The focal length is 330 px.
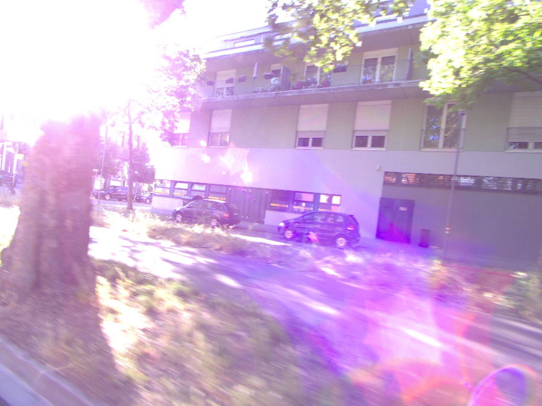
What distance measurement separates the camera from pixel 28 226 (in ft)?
11.6

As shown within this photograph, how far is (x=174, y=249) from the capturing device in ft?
25.0

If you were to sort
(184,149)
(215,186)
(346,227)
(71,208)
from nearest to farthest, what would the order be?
(71,208) → (346,227) → (215,186) → (184,149)

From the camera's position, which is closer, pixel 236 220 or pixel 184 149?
pixel 236 220

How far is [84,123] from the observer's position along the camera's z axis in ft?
12.2

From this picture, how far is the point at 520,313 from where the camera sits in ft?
17.0

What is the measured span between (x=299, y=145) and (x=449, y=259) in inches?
459

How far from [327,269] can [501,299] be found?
9.67 ft

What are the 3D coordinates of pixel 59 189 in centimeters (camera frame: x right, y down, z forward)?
(-233, -14, 363)

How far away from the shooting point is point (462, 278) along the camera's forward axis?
6.43m

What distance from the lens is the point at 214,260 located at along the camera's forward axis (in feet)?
22.6

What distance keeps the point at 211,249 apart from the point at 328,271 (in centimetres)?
297

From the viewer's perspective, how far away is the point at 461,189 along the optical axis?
17335mm

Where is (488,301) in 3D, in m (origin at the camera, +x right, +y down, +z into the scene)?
(3.46, 1.52, 5.36)

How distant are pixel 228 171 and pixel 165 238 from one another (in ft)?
52.6

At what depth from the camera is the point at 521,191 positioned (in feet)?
52.8

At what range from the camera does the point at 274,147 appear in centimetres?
2292

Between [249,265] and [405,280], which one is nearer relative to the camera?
[405,280]

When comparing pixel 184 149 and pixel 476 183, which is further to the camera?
pixel 184 149

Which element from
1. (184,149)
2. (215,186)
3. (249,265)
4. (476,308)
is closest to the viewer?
(476,308)

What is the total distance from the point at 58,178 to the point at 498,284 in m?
7.20

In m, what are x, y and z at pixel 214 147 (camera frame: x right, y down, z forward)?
(-4.36, -4.13, 25.77)

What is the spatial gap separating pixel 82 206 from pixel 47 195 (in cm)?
37
